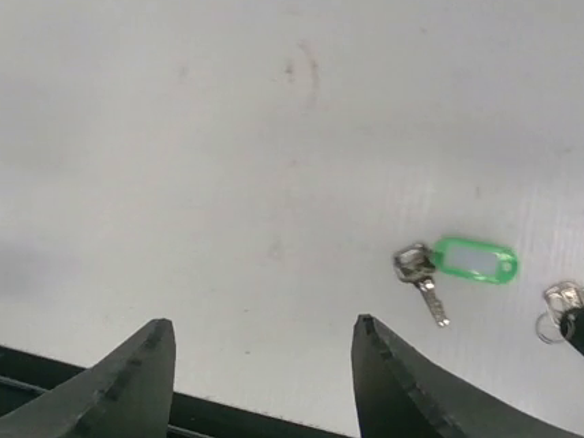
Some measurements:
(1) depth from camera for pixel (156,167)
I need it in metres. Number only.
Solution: 0.422
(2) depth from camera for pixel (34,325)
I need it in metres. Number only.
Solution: 0.459
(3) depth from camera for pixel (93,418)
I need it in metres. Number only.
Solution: 0.080
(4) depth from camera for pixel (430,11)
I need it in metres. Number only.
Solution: 0.363
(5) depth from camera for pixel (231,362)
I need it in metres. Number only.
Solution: 0.407
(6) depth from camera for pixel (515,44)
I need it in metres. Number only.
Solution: 0.348
